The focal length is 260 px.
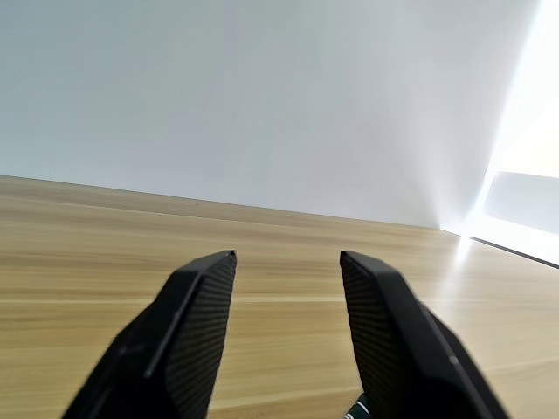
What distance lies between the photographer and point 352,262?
0.088m

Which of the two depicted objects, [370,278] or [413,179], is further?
[413,179]

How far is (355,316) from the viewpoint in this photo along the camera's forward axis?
8.5 centimetres

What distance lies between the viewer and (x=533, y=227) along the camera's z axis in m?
0.817

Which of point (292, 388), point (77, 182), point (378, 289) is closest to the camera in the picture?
point (378, 289)

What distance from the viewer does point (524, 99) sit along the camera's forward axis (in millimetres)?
840

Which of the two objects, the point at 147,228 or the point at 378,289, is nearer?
the point at 378,289

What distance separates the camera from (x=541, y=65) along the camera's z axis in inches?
31.45

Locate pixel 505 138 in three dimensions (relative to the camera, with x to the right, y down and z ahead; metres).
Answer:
(0.741, -0.298, 0.885)

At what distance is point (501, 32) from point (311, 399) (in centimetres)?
109.8

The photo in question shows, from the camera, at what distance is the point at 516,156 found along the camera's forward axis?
2.820 ft

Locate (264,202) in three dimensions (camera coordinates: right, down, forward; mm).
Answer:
(-56, -69, 730)

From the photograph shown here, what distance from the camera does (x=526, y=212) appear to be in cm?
83.3

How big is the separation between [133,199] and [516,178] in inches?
44.19

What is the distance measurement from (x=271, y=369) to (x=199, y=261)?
156 mm

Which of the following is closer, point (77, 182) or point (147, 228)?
point (147, 228)

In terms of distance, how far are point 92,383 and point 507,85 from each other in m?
1.172

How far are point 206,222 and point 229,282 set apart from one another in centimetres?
44.2

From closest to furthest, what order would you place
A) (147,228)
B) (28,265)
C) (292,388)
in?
(292,388), (28,265), (147,228)

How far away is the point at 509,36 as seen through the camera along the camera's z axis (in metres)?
0.775

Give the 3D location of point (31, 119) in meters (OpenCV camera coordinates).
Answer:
(-0.522, -0.223, 0.540)

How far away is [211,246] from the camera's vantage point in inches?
15.97

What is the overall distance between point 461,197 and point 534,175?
0.202 m
